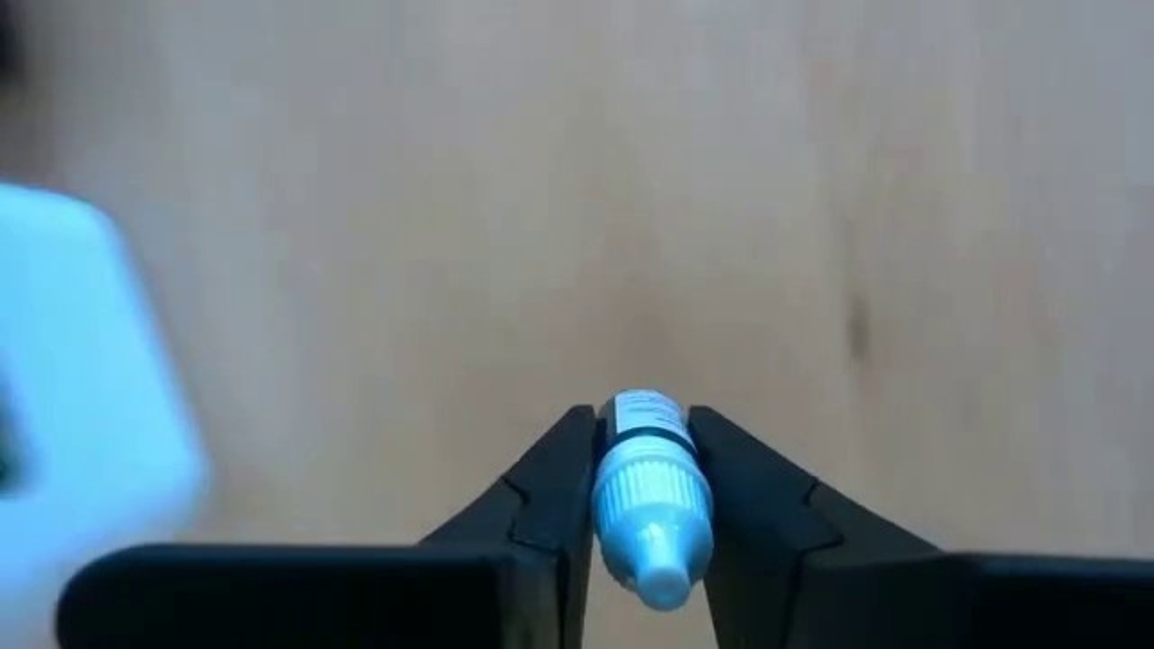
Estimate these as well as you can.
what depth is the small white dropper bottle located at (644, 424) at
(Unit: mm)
Around 89 mm.
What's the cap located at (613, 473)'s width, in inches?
Around 0.6 in.
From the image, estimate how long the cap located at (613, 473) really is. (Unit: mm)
Around 23 mm.
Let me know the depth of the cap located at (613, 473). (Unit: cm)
Around 7.9 cm.
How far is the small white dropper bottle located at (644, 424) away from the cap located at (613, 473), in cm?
Around 1.3 cm.
